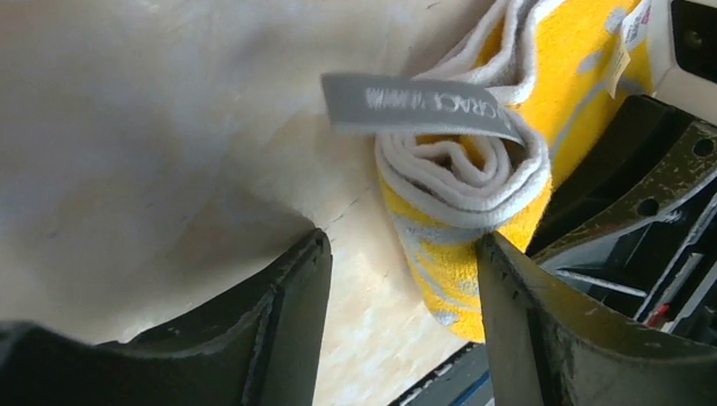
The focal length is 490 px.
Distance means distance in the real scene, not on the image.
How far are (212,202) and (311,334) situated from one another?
3.9cm

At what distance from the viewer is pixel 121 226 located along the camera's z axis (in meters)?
0.105

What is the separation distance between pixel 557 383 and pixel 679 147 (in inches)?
6.77

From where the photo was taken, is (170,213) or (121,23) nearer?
(121,23)

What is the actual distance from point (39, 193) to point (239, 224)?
0.046m

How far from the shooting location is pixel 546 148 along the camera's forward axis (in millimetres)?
136

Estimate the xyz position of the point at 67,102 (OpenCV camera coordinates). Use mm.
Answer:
(-48, -17, 85)

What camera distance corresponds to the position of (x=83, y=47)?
8.3cm

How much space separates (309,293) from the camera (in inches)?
4.66

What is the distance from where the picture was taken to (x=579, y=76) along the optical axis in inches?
7.43

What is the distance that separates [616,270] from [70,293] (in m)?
0.206

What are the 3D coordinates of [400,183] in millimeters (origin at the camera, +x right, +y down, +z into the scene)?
(12, -6, 136)

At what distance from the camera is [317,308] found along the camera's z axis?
0.419 ft

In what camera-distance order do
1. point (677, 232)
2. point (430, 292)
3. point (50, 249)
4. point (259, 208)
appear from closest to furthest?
point (50, 249) → point (259, 208) → point (430, 292) → point (677, 232)

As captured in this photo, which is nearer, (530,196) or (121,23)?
(121,23)

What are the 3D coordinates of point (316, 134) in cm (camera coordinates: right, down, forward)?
(-1.1, -1.8, 13.0)

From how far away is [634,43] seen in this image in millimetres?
206

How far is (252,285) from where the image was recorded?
10.2 cm

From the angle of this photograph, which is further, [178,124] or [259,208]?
[259,208]

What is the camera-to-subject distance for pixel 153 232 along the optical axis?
111mm

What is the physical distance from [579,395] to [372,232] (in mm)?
116

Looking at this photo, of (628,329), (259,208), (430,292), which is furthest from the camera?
(430,292)
